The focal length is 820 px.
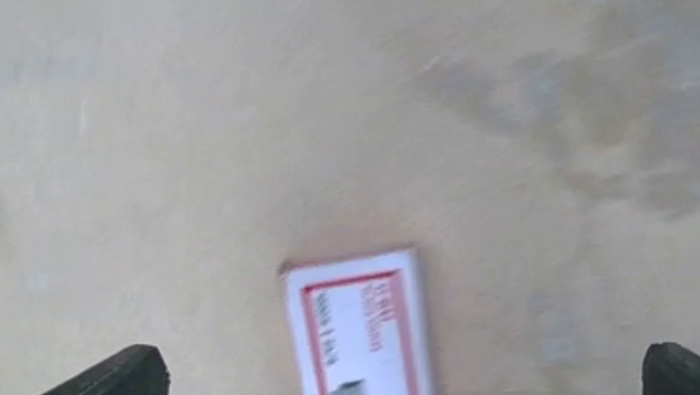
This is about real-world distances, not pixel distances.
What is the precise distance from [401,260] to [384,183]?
0.026 m

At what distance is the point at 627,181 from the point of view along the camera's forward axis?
240mm

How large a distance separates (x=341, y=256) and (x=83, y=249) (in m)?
0.074

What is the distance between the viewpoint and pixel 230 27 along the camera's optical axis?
237 mm

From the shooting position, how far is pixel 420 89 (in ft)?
0.781

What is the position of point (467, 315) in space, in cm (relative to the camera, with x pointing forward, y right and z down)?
(24.3, 3.6, 3.6)

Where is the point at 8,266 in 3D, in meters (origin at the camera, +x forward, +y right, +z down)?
(0.241, -0.098, 0.020)

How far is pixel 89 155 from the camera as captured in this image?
9.41 inches

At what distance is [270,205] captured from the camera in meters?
0.240

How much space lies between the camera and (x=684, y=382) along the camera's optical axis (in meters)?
0.121

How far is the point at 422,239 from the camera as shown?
24.1 centimetres

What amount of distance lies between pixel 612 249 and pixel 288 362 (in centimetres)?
10.3

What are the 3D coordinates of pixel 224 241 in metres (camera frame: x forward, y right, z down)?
(0.241, -0.036, 0.013)

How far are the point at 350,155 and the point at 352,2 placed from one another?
0.042 meters

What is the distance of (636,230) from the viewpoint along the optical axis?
0.241 m

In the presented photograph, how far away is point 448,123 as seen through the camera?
0.783 feet

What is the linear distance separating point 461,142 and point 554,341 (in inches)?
2.63
